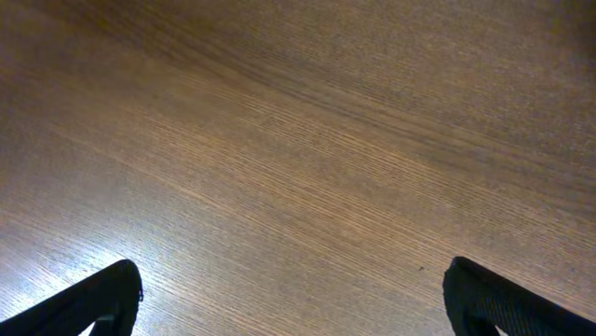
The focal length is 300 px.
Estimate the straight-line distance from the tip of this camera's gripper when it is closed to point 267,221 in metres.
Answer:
0.15

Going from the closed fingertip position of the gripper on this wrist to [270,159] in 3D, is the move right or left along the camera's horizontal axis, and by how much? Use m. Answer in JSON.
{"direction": "left", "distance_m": 0.022}

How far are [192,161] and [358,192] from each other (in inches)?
5.50

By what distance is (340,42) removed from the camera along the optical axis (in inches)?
10.03

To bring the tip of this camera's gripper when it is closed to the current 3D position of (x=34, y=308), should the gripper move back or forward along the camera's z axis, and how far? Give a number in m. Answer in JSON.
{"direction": "back", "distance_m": 0.032}

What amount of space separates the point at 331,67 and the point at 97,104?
8.40 inches

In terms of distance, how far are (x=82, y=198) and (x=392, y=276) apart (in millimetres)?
268

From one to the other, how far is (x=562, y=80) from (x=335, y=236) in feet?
0.69

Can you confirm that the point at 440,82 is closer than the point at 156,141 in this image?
Yes

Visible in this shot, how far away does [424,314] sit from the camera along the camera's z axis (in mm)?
219

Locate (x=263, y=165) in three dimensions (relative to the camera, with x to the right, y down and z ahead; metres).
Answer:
(-0.029, -0.003, 0.248)

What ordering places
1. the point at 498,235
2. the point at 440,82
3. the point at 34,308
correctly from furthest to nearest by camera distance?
the point at 440,82
the point at 498,235
the point at 34,308

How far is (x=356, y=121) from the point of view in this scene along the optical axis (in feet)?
0.80

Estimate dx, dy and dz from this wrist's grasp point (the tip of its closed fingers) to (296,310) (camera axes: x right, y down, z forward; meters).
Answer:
(-0.001, 0.074, 0.134)

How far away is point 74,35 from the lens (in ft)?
0.94

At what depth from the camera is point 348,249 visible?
231mm

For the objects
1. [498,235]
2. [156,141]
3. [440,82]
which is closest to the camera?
[498,235]

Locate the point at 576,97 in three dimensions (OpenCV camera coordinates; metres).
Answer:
(0.211, -0.054, 0.227)

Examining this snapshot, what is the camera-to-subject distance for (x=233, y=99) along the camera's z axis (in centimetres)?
25.9

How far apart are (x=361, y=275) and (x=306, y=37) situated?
199mm

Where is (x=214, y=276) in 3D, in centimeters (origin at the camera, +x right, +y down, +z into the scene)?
(-6.7, 8.6, 24.0)

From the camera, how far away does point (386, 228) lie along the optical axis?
23.0 cm

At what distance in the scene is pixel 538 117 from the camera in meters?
0.23

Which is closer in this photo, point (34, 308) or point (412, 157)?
point (34, 308)

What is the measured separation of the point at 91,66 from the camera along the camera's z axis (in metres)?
0.28

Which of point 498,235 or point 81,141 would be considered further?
point 81,141

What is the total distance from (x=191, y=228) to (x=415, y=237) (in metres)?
0.18
